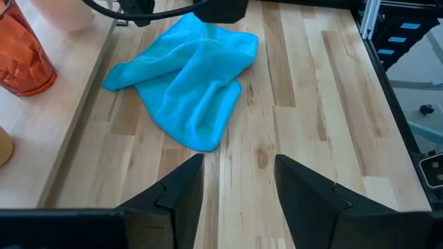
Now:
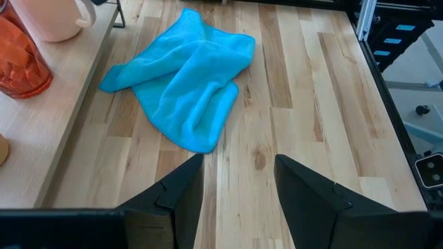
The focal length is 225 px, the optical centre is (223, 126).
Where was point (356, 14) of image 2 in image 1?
[361, 12]
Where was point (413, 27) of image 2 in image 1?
[418, 25]
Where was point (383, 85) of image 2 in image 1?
[387, 84]
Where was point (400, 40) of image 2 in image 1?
[405, 39]
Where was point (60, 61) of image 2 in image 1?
[64, 58]
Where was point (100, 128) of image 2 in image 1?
[103, 126]
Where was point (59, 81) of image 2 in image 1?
[62, 79]
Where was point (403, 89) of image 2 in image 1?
[408, 88]
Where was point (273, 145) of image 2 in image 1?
[275, 144]
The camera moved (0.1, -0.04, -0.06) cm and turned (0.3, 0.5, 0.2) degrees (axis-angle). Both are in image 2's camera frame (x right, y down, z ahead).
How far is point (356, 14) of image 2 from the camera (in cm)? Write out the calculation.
Same point in image 1: (361, 12)
Lens distortion: small
Corrected for the turn = (361, 12) rotated by (-0.3, -0.5, -0.2) degrees = (358, 14)
Shift in x = 358 − 356 = 2 px, too small to triangulate
Depth ≈ 56.3 cm
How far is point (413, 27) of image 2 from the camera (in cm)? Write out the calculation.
Same point in image 1: (418, 25)
Lens distortion: small
Corrected for the turn = (418, 25) rotated by (-0.3, -0.5, -0.2) degrees = (414, 26)
Shift in x = 414 − 413 = 1 px, too small to triangulate
Depth ≈ 59.9 cm
